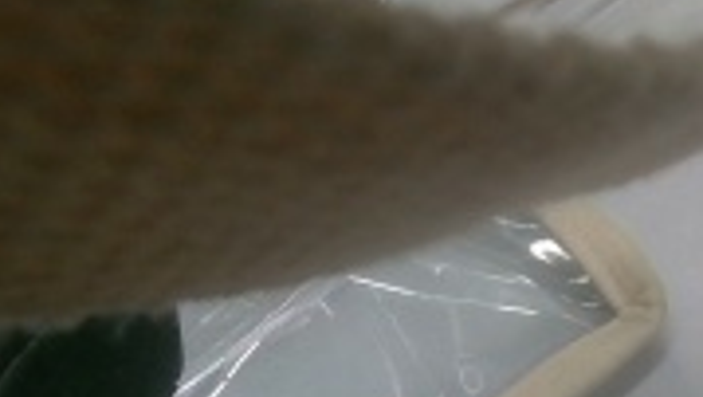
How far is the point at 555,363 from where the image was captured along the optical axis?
0.492 ft

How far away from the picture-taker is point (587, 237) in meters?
0.178

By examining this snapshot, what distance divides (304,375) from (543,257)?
0.053 m

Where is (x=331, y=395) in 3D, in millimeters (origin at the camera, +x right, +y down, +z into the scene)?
(-3, 35, 155)

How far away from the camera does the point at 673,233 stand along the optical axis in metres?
0.180

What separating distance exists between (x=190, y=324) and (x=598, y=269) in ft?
0.256

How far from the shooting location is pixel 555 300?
0.543 ft

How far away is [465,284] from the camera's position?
6.63 inches

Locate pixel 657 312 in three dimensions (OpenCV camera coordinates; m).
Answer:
(0.059, 0.022, 0.159)

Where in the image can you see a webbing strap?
(45, 123)

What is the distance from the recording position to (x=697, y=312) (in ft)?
0.549

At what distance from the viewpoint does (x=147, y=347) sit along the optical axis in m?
0.086

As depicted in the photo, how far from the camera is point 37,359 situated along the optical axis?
6.9cm
